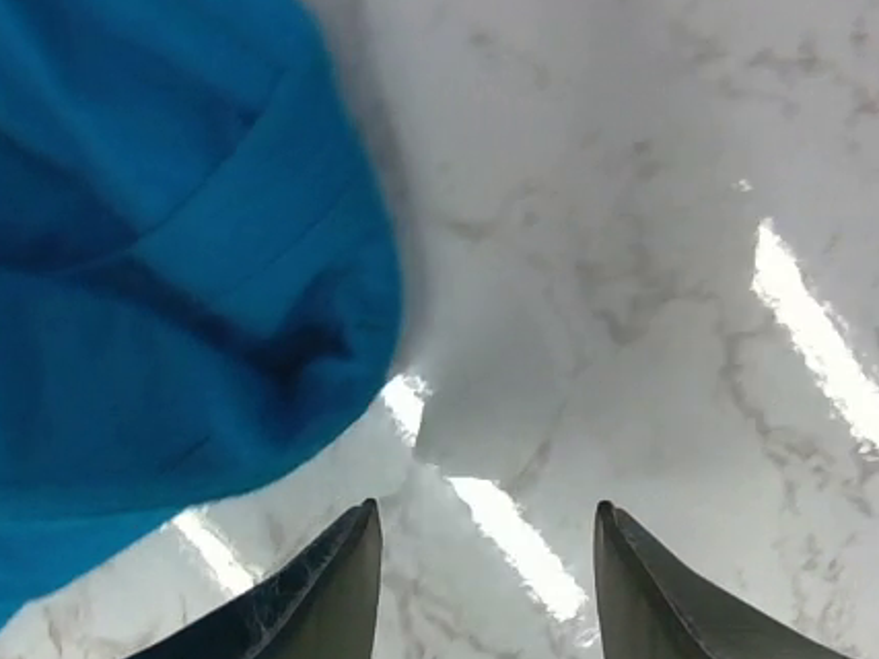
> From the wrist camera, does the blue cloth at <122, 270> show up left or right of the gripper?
Left.
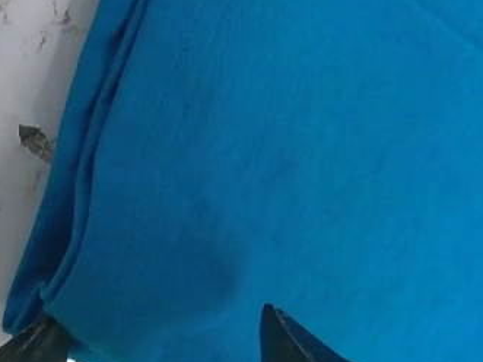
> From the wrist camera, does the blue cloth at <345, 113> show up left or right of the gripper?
Right.
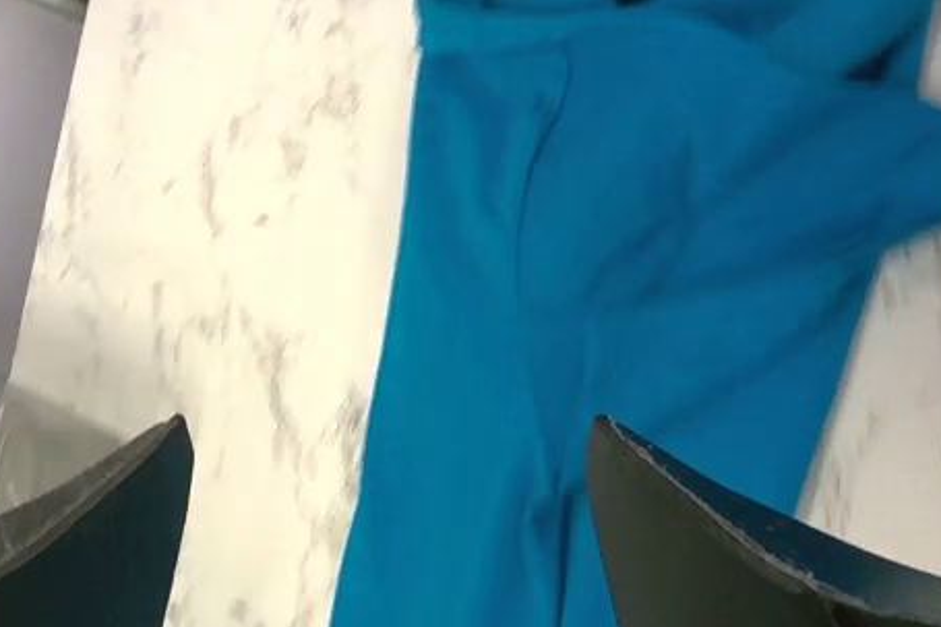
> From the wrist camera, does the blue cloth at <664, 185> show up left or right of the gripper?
Right.
